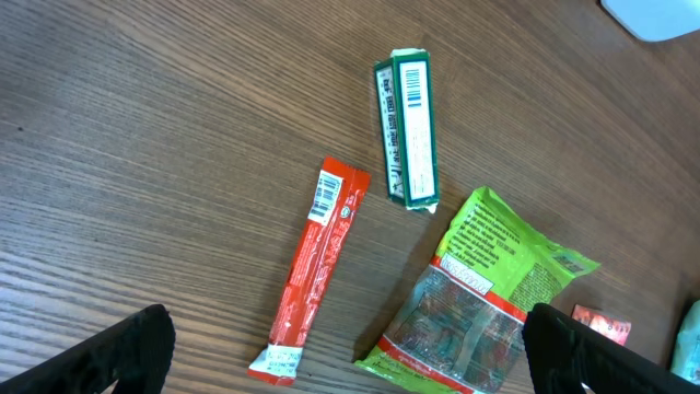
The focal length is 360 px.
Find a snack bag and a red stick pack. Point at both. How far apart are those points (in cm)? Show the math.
Snack bag: pixel (448, 349), depth ≈ 27.1 cm
Red stick pack: pixel (343, 181), depth ≈ 23.8 cm
Difference in the image plane ≈ 15.0 cm
Depth difference = 27.1 - 23.8 = 3.3 cm
Distance = √(difference in the image plane² + depth difference²) = √(15.0² + 3.3²) = 15.4 cm
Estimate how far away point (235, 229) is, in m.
0.221
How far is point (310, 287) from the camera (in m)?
0.236
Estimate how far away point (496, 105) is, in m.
0.280
